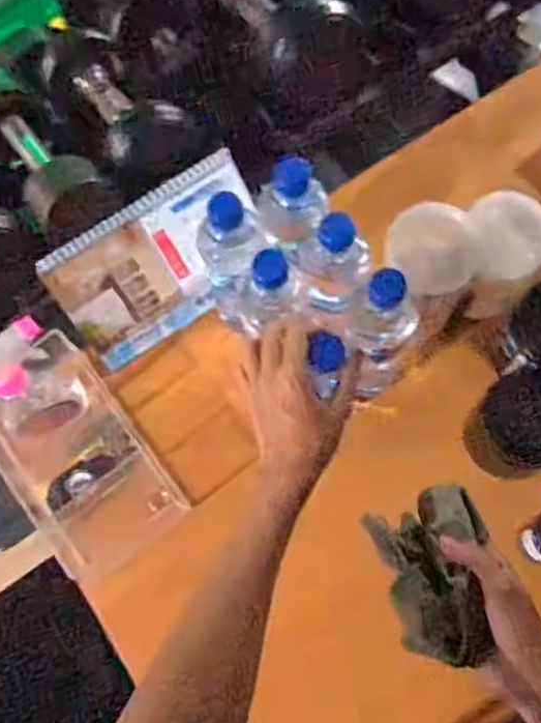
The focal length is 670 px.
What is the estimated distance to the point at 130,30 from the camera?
118.9 centimetres

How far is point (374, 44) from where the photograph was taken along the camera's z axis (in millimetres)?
931

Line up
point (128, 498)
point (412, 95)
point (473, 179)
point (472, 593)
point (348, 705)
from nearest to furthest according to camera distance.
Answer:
point (472, 593) → point (348, 705) → point (128, 498) → point (473, 179) → point (412, 95)

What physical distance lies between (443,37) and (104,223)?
544mm

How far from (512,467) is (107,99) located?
640mm

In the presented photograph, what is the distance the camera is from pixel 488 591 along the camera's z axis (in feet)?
1.581

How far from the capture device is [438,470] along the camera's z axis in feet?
2.471

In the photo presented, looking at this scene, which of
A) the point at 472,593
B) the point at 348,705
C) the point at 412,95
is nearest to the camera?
the point at 472,593

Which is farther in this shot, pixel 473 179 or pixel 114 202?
pixel 473 179

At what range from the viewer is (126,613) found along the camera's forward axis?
62.9 cm

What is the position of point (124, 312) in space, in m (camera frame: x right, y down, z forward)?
(-0.169, -0.056, 0.794)

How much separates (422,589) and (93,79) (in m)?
0.703

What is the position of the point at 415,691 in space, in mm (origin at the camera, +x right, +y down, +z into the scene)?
(151, 345, 682)

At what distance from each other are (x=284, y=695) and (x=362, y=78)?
0.787 meters

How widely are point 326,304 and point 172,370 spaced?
0.235m

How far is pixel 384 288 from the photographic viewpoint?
57.2cm

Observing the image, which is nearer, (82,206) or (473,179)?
(82,206)

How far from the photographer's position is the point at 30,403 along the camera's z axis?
0.718 m

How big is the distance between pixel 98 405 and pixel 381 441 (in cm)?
32.3

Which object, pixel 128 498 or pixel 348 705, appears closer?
pixel 348 705

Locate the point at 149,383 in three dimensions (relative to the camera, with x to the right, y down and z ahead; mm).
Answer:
(-139, 27, 782)

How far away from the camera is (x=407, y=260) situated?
703 mm

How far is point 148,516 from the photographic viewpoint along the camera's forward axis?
0.742 meters
